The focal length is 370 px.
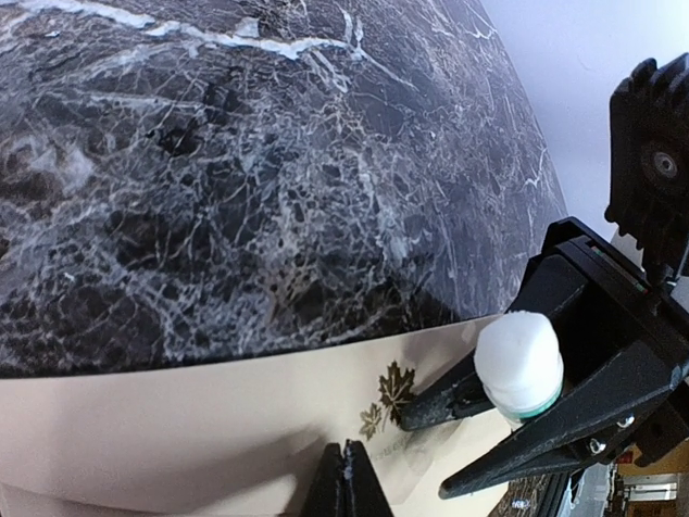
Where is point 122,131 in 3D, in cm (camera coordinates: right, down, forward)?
(-5.1, -2.9, 7.2)

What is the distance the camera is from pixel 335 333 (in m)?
0.109

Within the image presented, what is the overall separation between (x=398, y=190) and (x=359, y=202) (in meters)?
0.026

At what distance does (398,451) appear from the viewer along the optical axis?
0.377 feet

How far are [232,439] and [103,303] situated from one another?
0.041 metres

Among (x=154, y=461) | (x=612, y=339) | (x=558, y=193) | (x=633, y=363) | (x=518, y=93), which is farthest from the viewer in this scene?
(x=558, y=193)

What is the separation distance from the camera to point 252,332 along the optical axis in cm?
8.9

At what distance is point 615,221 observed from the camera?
0.306 feet

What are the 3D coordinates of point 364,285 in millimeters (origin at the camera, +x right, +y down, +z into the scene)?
(7, 9, 121)

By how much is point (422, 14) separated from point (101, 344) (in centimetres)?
26.8

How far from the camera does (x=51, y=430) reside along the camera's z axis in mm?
49

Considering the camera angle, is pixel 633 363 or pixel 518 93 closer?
pixel 633 363

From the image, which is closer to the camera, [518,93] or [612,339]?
[612,339]

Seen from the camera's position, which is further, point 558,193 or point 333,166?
point 558,193

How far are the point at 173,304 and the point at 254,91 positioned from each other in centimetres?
6.8

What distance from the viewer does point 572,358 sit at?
129 mm

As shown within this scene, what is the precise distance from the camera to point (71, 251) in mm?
61

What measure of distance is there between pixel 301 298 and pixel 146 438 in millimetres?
55

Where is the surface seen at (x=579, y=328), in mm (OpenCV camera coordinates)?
(89, 26, 121)

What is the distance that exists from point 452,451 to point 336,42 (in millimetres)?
178

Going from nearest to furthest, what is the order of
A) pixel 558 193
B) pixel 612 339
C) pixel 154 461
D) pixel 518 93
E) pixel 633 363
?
pixel 154 461, pixel 633 363, pixel 612 339, pixel 518 93, pixel 558 193

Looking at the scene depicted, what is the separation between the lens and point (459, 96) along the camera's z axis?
8.87 inches

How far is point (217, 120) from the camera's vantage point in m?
0.092
